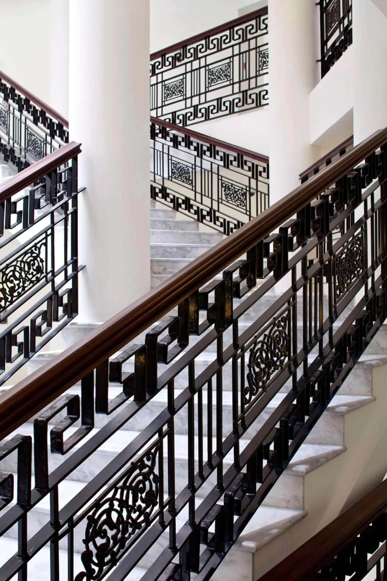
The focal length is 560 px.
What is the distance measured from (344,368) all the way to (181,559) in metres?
1.10

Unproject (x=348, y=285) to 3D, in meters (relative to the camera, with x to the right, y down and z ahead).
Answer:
(0.71, -0.02, 2.54)

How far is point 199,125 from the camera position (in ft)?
25.6

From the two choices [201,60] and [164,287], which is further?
[201,60]

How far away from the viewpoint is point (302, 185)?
7.15 ft

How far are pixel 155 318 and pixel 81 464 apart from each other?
42.2 inches

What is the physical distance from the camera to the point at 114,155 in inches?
134

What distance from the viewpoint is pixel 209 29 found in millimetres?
9680

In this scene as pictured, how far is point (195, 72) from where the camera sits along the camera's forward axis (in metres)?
8.91

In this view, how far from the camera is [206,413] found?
102 inches

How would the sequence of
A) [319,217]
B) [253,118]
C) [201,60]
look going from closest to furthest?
[319,217] < [253,118] < [201,60]

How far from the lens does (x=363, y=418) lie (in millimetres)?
2467

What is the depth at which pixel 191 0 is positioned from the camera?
1000 centimetres

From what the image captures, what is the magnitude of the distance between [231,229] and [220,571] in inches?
198

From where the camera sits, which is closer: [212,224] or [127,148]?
[127,148]

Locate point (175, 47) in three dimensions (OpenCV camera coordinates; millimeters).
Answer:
(-260, -3485, 8031)

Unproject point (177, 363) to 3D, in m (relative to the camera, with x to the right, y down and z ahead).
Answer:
(-0.05, 0.23, 1.73)

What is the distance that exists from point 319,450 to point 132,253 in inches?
66.4

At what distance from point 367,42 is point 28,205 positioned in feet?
7.10

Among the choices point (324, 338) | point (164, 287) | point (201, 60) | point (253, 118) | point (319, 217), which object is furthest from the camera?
point (201, 60)

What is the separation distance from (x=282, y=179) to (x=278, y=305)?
10.3 ft

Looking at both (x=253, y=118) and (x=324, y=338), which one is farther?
(x=253, y=118)

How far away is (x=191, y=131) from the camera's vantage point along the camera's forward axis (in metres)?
6.57
